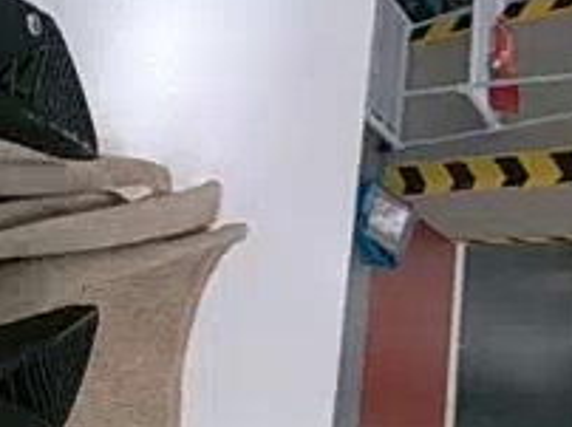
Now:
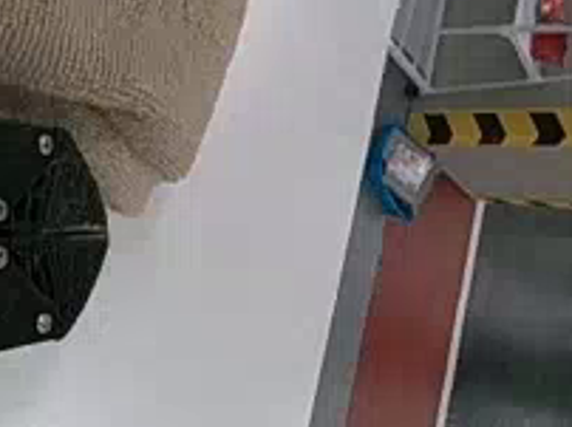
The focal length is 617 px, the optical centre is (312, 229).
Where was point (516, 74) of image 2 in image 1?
[477, 125]
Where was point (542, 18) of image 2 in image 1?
[495, 73]
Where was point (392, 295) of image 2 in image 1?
[386, 342]
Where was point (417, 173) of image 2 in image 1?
[397, 223]
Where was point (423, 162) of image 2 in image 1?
[401, 212]
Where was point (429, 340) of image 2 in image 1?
[426, 383]
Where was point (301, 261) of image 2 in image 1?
[312, 309]
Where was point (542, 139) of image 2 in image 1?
[508, 182]
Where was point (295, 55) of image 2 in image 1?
[295, 158]
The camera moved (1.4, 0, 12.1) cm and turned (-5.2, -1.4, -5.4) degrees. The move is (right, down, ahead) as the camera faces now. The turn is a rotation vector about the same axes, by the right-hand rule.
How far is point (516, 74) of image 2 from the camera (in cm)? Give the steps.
Match in image 1: (477, 125)
Lens distortion: small
Without the rotation = (477, 125) rotated by (5.2, 1.4, 5.4) degrees = (509, 83)
Disparity in y = 83 − 74 = 9 px, too small to triangulate
Estimated depth ≈ 199.1 cm
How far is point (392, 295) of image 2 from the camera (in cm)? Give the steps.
Match in image 1: (386, 342)
Lens distortion: small
Without the rotation = (386, 342) rotated by (5.2, 1.4, 5.4) degrees = (392, 292)
Disparity in y = 292 − 295 = -3 px, too small to triangulate
Estimated depth ≈ 237.5 cm
